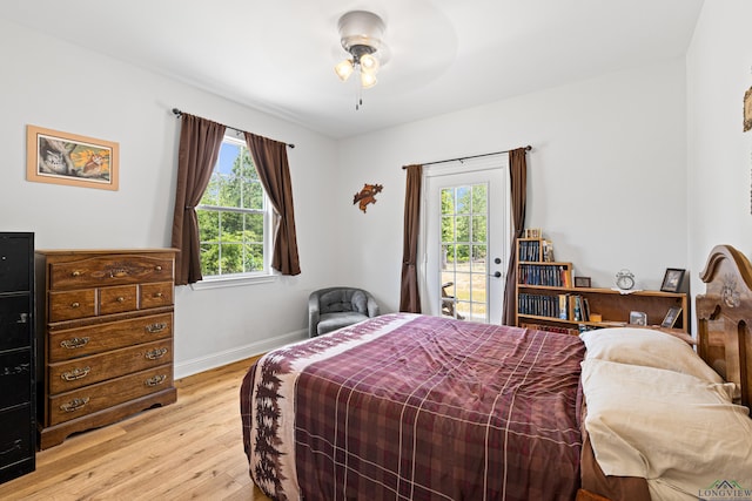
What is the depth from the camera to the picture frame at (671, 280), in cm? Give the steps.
Opposite edges: (676, 268), (670, 292)
Physical span across the view ≈ 20.2 cm
Span in the image = √((676 - 670)² + (292 - 268)²) = 25 px
Focal length ≈ 340 px
Depth = focal length · physical span / span in the image = 340 · 20.2 / 25 = 274.7 cm
